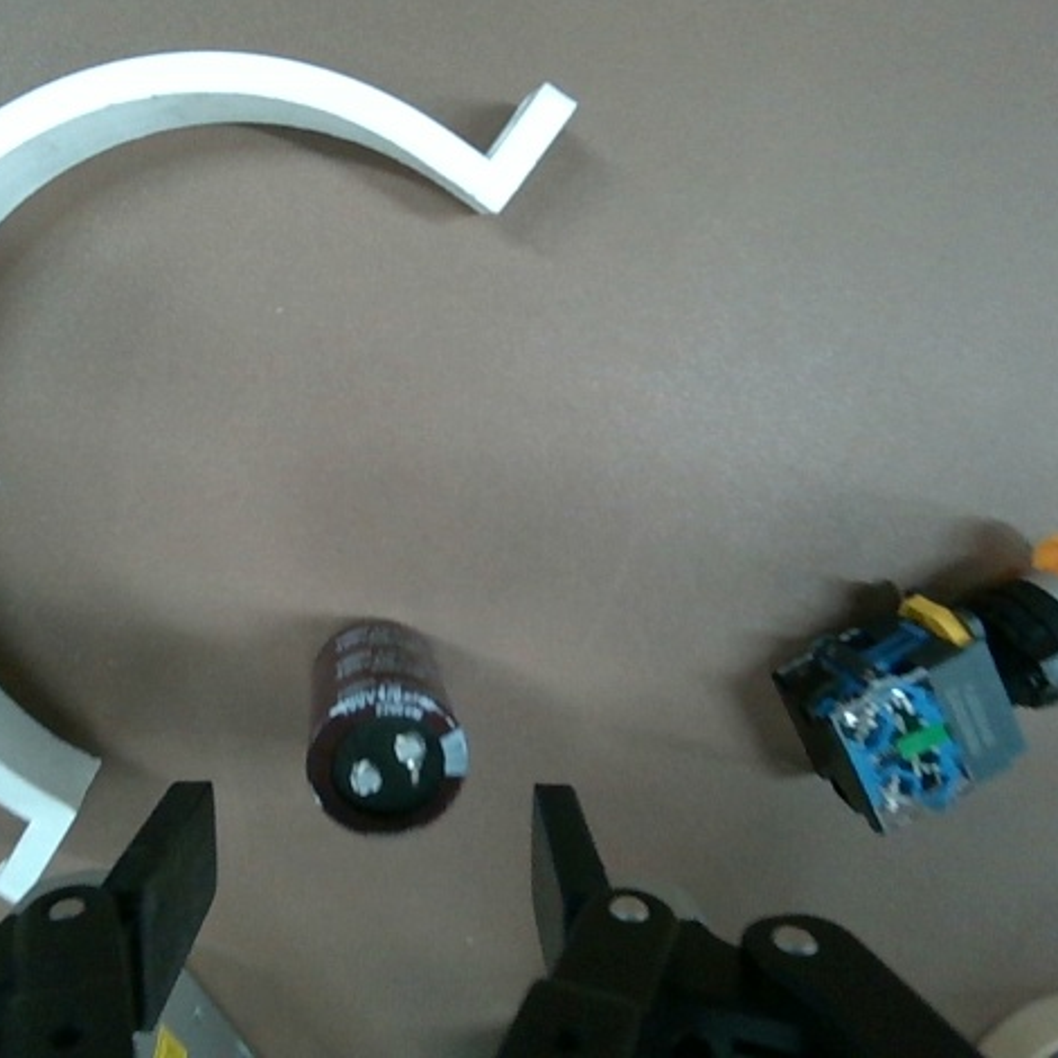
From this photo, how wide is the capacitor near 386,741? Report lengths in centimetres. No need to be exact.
3 centimeters
